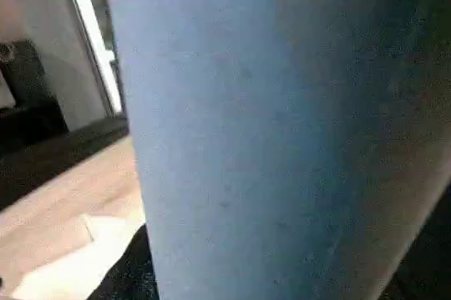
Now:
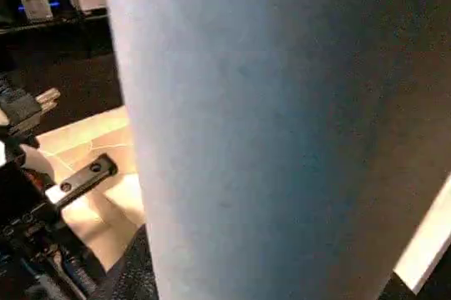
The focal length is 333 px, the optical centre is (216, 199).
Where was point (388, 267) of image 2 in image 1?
on the gripper
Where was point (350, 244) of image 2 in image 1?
on the gripper
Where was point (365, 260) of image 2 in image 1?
on the gripper
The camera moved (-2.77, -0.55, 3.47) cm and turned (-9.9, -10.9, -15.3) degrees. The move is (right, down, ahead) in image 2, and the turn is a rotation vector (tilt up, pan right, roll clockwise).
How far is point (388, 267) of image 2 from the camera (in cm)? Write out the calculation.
Same point in image 1: it moves with the camera, so can't triangulate
Estimated depth ≈ 5.9 cm
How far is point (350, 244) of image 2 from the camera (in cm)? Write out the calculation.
Same point in image 1: it moves with the camera, so can't triangulate
Estimated depth ≈ 5.0 cm
